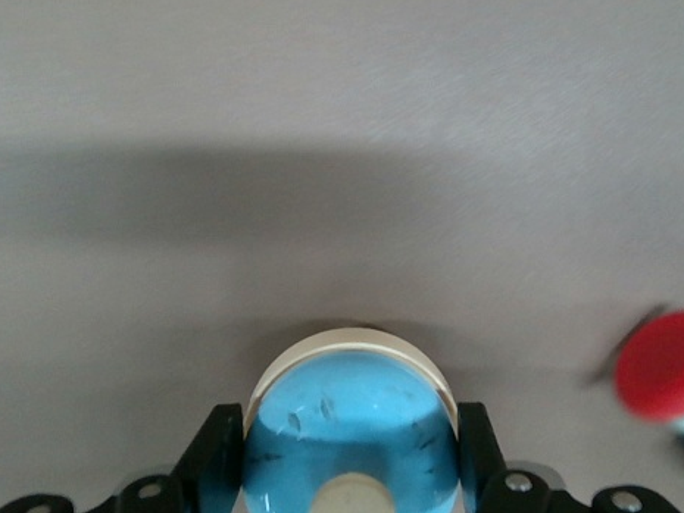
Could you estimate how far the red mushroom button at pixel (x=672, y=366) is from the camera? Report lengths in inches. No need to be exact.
6 in

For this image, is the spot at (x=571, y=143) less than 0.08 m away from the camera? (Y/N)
N

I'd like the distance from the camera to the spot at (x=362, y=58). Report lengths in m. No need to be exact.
0.17 m

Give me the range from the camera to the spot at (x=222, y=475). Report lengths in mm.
141 mm

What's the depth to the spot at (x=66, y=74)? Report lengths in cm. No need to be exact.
17 cm

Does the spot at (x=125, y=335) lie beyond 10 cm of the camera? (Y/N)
Y

